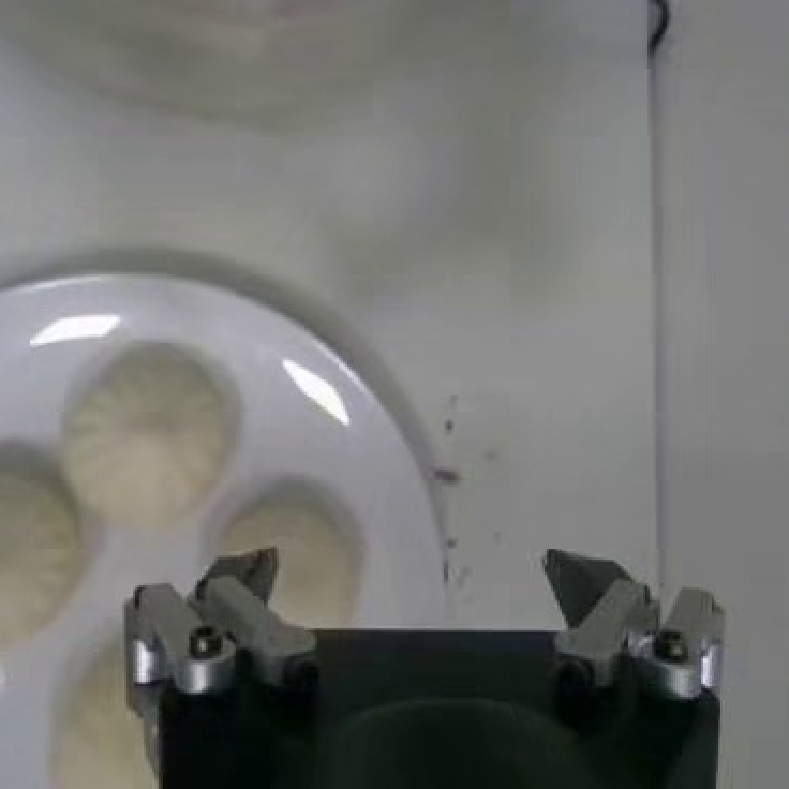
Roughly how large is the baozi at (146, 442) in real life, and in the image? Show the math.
Physical size: about 8.8 cm
Opposite edges: (91, 511), (206, 369)
Apparent size = sqrt((206 - 91)^2 + (511 - 369)^2) = 183 px
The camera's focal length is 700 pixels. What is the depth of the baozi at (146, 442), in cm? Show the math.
Distance = focal length * physical size / apparent size = 700 * 8.8 / 183 = 33.7 cm
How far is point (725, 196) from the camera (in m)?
0.447
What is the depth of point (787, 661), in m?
0.406
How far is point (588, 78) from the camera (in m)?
0.438
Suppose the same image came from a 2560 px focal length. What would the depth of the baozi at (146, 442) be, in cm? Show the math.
Distance = focal length * physical size / apparent size = 2560 * 8.8 / 183 = 123.1 cm
